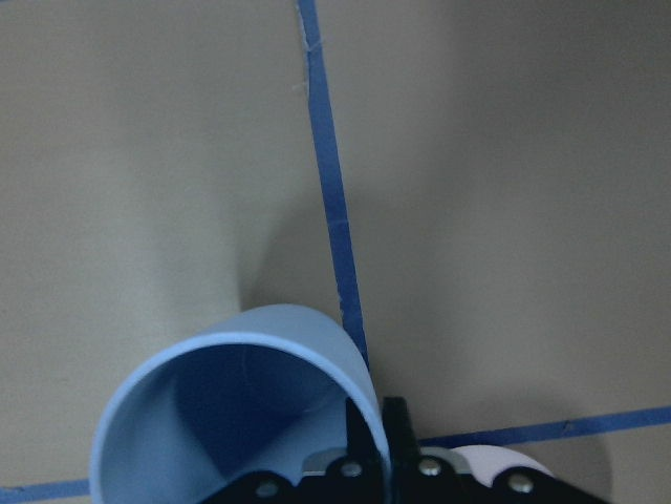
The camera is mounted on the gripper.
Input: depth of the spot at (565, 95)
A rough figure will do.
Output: Its depth is about 22 cm.
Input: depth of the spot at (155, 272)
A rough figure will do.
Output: Its depth is about 24 cm.
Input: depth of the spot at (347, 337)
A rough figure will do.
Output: Its depth is about 23 cm.
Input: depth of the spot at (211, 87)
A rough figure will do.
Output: Its depth is about 22 cm.
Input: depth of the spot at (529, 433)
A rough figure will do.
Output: Its depth is about 25 cm.
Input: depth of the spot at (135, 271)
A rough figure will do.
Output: Its depth is about 24 cm.
